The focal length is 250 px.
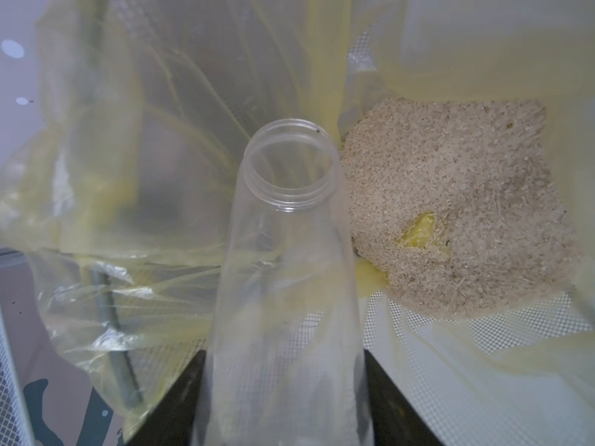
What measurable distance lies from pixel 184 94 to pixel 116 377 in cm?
13.6

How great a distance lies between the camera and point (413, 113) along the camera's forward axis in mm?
226

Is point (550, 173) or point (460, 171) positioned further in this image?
point (460, 171)

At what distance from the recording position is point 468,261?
0.799 feet

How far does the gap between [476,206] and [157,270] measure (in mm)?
249

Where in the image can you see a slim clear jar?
[289, 270]

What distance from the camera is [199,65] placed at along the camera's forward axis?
10.2 centimetres

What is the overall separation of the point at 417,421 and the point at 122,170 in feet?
0.404

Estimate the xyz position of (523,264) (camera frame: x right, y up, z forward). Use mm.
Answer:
(178, -31, 212)

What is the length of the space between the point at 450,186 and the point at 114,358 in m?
0.272

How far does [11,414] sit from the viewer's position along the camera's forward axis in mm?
194

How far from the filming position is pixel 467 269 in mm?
247

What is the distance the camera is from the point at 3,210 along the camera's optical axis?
73mm

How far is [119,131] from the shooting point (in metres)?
0.088

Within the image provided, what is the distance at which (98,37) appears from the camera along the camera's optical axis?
7.8cm

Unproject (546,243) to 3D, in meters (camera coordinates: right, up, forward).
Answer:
(0.184, -0.014, 0.200)

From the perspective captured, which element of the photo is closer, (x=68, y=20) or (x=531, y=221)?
(x=68, y=20)

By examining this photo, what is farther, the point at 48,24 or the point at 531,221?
the point at 531,221
